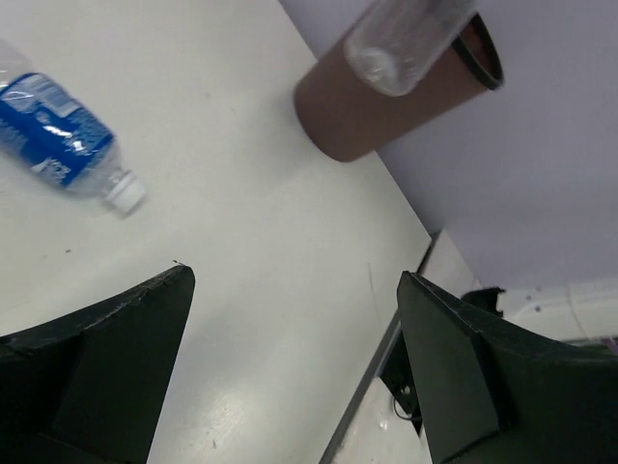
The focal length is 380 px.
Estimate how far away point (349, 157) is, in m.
0.605
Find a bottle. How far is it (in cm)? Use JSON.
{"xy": [48, 130], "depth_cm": 27.0}
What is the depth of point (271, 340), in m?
0.409
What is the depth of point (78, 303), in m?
0.297
